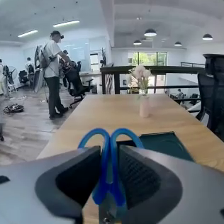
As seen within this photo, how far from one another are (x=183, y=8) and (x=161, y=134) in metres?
5.894

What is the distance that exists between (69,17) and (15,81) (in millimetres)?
4623

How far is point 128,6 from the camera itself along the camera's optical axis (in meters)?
3.161

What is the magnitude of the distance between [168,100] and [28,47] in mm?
7113

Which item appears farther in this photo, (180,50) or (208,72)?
(180,50)

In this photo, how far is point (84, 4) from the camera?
9.759 feet

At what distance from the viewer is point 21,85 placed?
5.154 metres

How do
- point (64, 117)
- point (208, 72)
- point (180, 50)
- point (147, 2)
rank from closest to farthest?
point (208, 72), point (64, 117), point (147, 2), point (180, 50)

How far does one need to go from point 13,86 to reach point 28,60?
1.735 m

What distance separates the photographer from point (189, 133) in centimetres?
46.4

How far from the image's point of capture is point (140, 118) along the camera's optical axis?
623 mm

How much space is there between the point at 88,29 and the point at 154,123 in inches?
218.10

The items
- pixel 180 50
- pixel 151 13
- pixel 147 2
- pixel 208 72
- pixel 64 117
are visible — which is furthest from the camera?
pixel 180 50

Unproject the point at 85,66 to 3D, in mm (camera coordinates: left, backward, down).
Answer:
(1374, -5049, -2322)

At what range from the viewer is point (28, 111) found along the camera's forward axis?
244.7 cm

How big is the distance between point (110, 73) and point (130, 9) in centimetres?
469.6

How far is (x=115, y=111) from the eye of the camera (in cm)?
71.8

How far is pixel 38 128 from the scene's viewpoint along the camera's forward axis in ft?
6.008

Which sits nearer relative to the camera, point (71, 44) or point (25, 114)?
point (25, 114)

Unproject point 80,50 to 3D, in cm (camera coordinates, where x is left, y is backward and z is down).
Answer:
(159.6, -465.9, -307.5)

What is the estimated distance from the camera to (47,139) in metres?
1.581

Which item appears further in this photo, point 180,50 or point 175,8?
point 180,50

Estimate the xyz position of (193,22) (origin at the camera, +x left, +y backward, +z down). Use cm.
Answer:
(-456.4, -376.9, -470.0)
